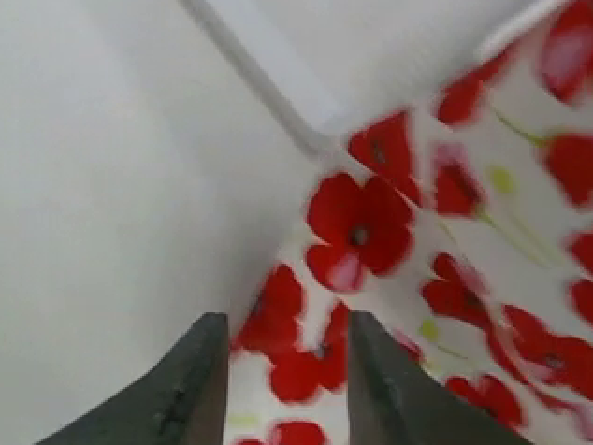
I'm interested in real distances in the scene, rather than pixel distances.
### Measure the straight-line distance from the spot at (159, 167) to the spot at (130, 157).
0.019 m

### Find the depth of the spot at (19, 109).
0.436 m

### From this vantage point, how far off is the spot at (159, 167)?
0.450 m

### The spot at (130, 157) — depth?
0.446 m

